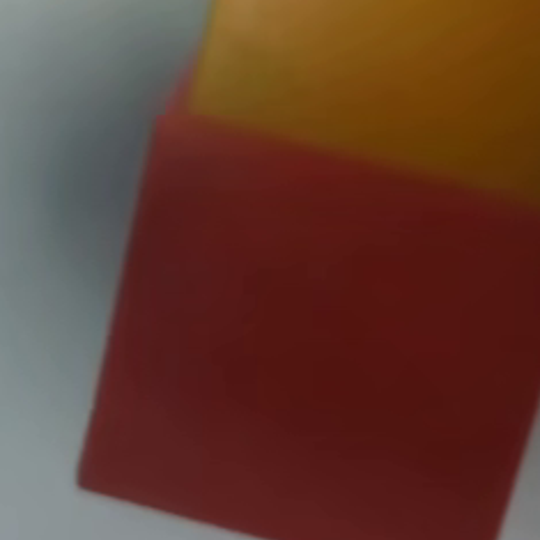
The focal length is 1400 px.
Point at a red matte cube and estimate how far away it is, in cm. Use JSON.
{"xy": [336, 332], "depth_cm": 12.8}
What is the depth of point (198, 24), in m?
0.17
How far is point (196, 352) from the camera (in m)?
0.13
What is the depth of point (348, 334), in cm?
12.8
